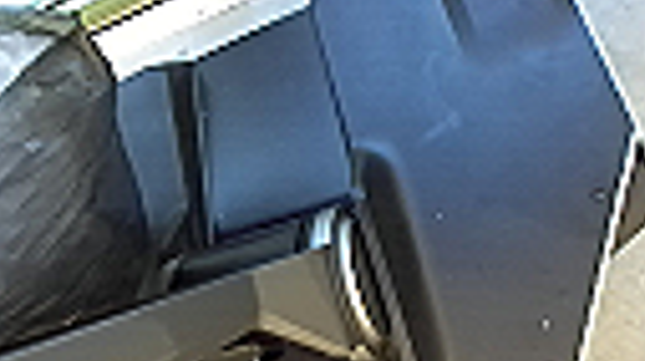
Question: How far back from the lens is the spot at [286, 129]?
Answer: about 49.6 centimeters

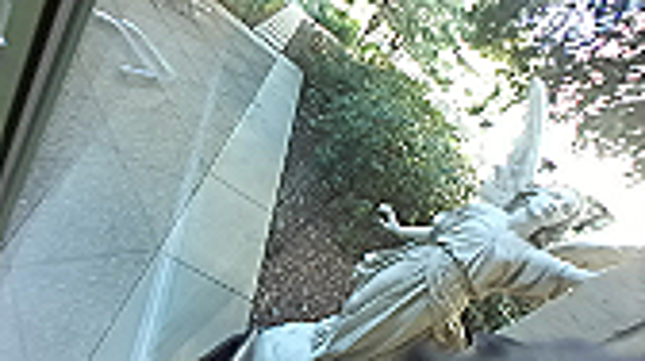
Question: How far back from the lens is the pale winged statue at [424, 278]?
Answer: about 93.2 centimeters

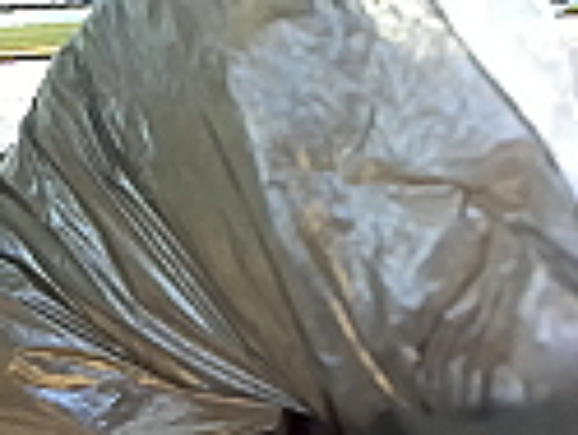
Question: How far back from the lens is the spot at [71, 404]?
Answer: about 13.7 centimeters

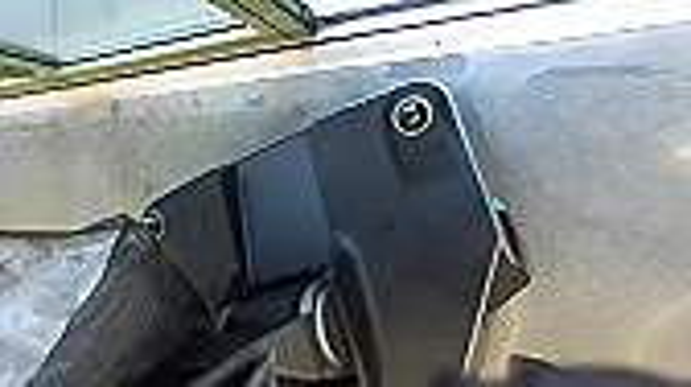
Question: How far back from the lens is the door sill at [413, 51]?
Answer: about 77.2 centimeters

